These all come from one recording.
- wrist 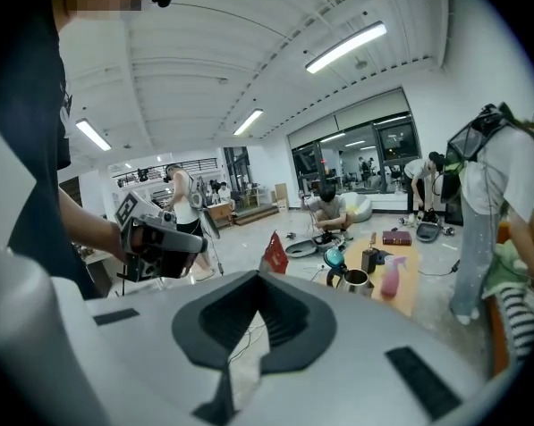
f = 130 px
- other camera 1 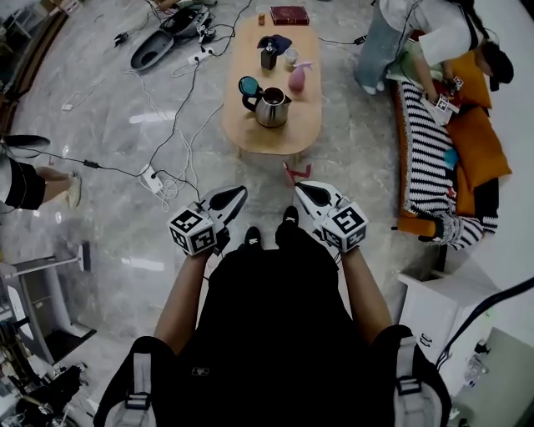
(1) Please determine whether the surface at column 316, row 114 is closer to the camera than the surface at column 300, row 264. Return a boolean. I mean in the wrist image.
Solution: false
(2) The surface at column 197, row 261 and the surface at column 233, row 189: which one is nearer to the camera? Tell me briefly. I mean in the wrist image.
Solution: The surface at column 197, row 261 is closer to the camera.
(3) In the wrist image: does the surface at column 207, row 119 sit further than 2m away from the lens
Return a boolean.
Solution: true
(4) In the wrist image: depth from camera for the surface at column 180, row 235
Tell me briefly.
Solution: Around 0.17m.
